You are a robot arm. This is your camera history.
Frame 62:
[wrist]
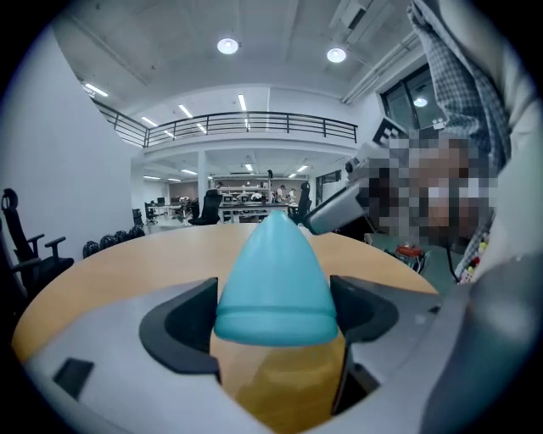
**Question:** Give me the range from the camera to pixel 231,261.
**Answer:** 31.2 centimetres.

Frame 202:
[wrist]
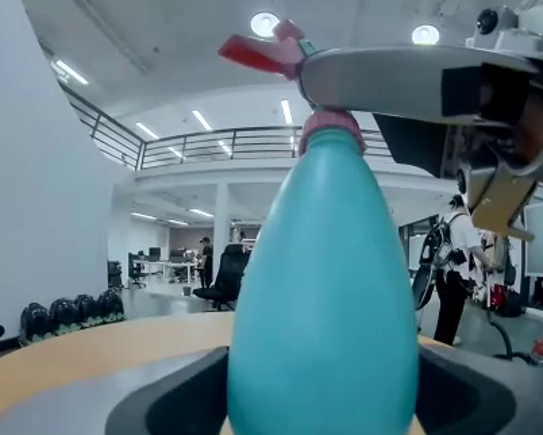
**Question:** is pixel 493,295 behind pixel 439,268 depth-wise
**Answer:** Yes.

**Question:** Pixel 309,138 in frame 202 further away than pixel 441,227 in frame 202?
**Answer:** No.

